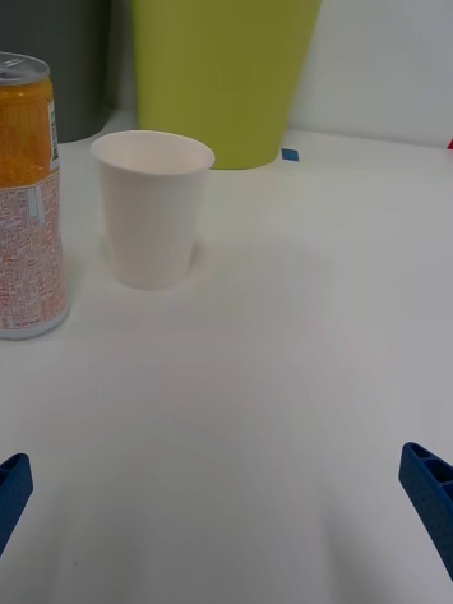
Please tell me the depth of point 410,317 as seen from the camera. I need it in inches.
Roughly 13.2 inches.
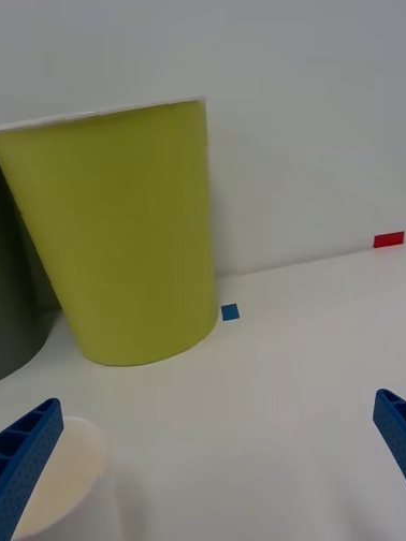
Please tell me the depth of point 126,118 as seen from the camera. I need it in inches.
Roughly 12.2 inches.
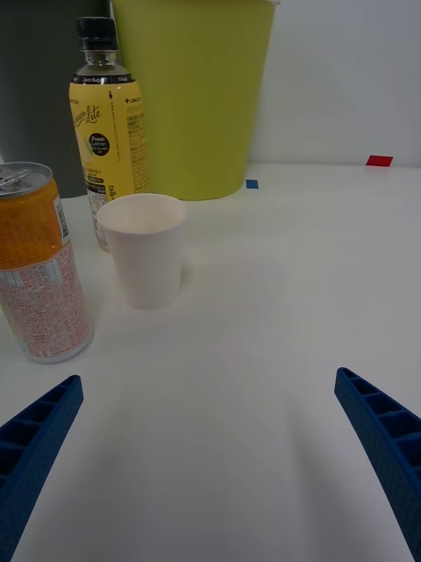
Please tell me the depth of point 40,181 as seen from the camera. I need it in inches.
Roughly 7.6 inches.
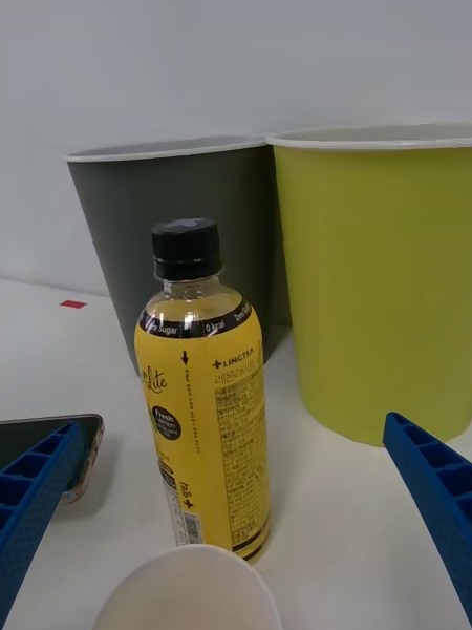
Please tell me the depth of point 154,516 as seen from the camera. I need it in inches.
Roughly 11.3 inches.
